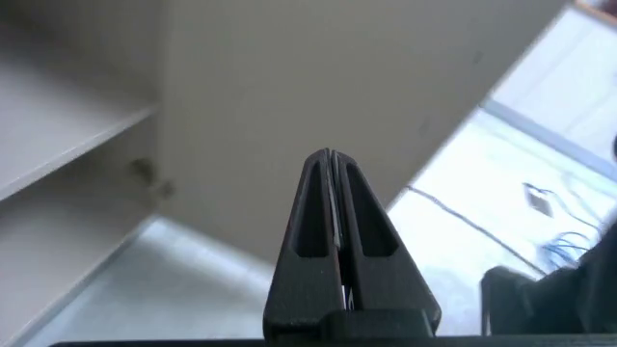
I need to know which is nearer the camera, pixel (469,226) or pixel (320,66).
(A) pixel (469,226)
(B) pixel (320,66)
B
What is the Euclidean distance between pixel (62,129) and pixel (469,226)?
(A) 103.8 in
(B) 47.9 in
B
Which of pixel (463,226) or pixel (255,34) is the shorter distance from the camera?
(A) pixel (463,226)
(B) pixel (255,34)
B
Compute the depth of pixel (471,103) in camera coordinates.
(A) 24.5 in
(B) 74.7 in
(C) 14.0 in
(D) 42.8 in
C
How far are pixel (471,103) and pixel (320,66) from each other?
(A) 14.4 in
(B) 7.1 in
B
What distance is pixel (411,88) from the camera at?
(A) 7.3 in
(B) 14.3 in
B
